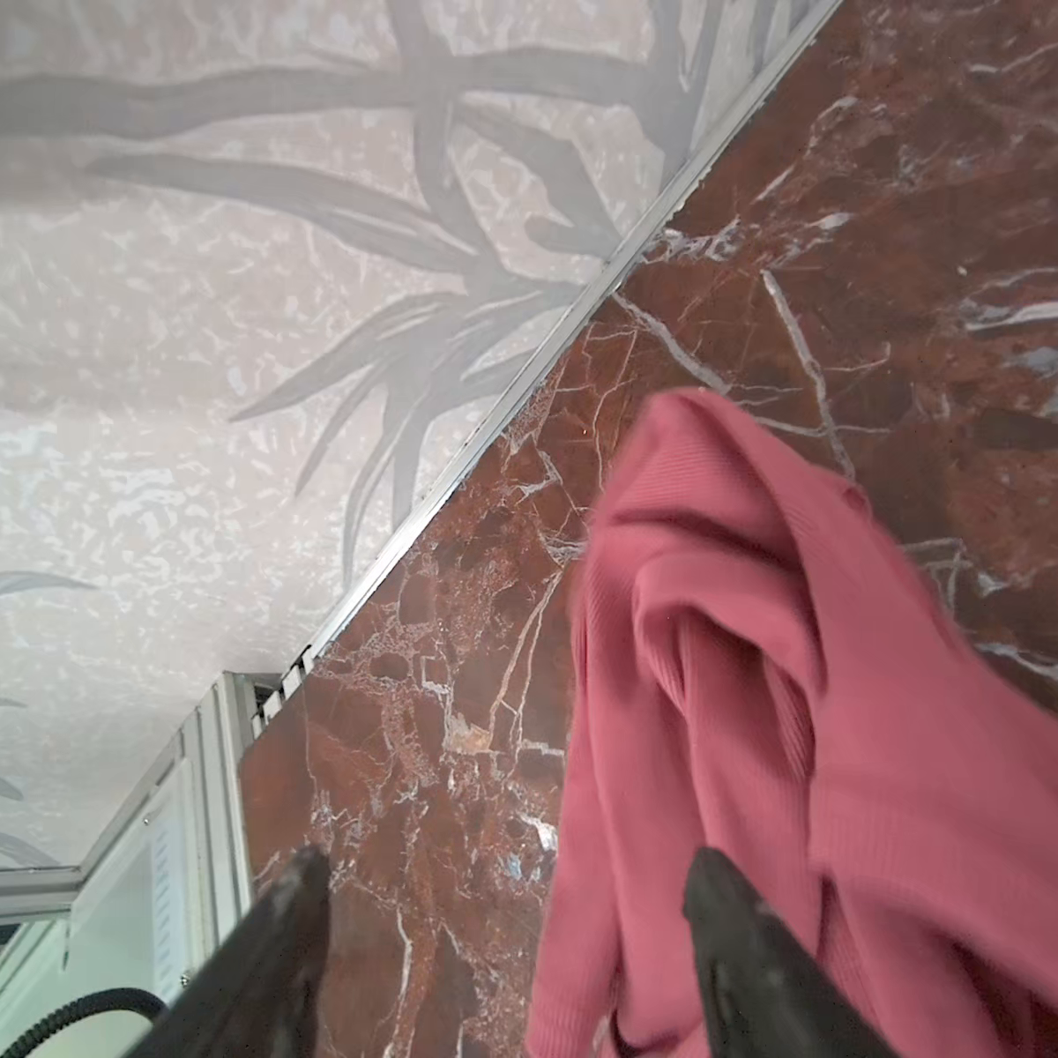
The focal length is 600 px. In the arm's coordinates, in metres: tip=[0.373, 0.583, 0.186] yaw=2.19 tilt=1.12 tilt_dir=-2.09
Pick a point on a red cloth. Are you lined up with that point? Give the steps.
Red cloth: at (800, 729)
Spot straight below the gripper: (806, 866)
Error right in the image ≈ 0.021 m
Error up in the image ≈ 0.034 m
Image right, in the arm's axes = (cos(yaw), sin(yaw)) = (cos(2.19), sin(2.19)) = (-0.580, 0.814)
Image up, in the arm's axes = (-sin(yaw), cos(yaw)) = (-0.814, -0.580)
Move = error right × image right + error up × image up = 0.021 × (-0.580, 0.814) + 0.034 × (-0.814, -0.580) = (-0.040, -0.003) m
Goal = tip + move = (0.373, 0.583) + (-0.040, -0.003) = (0.333, 0.580) m
Distance to move = √((-0.040)² + (-0.003)²) = 0.040 m
Lined up (within 0.02 m)? 0.040 ≥ 0.02, so no
